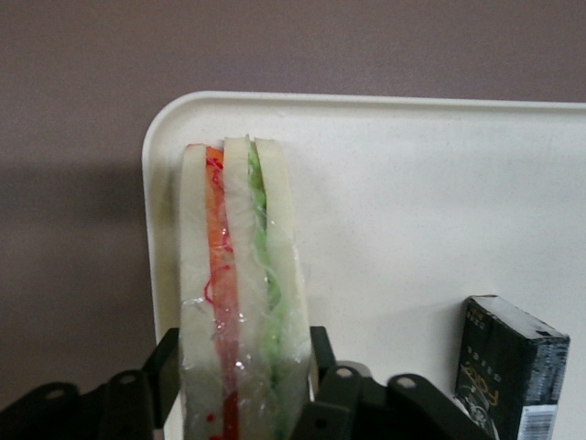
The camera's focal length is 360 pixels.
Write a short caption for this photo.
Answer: Robot gripper around a packaged sandwich
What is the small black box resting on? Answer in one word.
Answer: Tray
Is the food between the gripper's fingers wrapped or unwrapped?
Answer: It is wrapped in clear plastic.
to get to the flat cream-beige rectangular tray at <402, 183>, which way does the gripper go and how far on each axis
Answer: 7.4 cm to the right, 6.8 cm up, 5.2 cm forward
